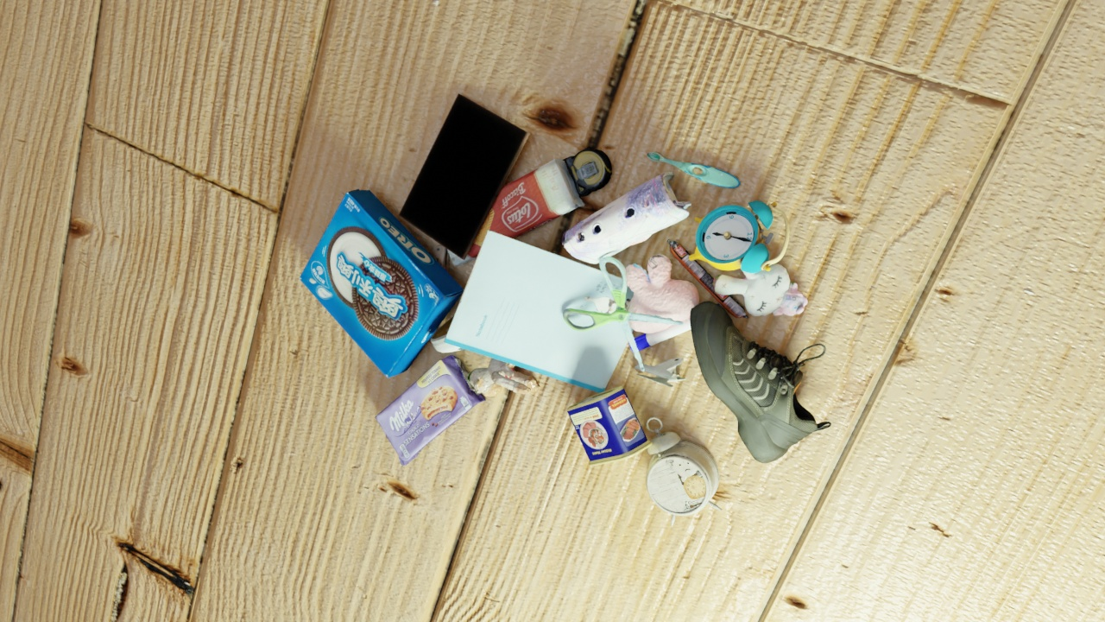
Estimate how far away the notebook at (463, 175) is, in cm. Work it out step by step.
Edge pixels: (495, 113), (433, 240)
Physical size across the line of sight: about 21.2 cm
Size in pixels = sqrt((495 - 433)^2 + (240 - 113)^2) = 141 px
Focal length: about 790 px
Depth = focal length * physical size / size in pixels = 790 * 21.2 / 141 = 118.8 cm
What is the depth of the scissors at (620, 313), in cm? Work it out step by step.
Edge pixels: (580, 302), (680, 378)
Physical size across the line of sight: about 17.4 cm
Size in pixels = sqrt((680 - 580)^2 + (378 - 302)^2) = 126 px
Depth = focal length * physical size / size in pixels = 790 * 17.4 / 126 = 109.1 cm
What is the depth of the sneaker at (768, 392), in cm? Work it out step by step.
Edge pixels: (692, 310), (829, 426)
Physical size across the line of sight: about 23.7 cm
Size in pixels = sqrt((829 - 692)^2 + (426 - 310)^2) = 180 px
Depth = focal length * physical size / size in pixels = 790 * 23.7 / 180 = 104.0 cm
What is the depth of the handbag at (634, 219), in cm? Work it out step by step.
Edge pixels: (569, 254), (675, 195)
Physical size across the line of sight: about 16.5 cm
Size in pixels = sqrt((675 - 569)^2 + (254 - 195)^2) = 121 px
Depth = focal length * physical size / size in pixels = 790 * 16.5 / 121 = 107.7 cm
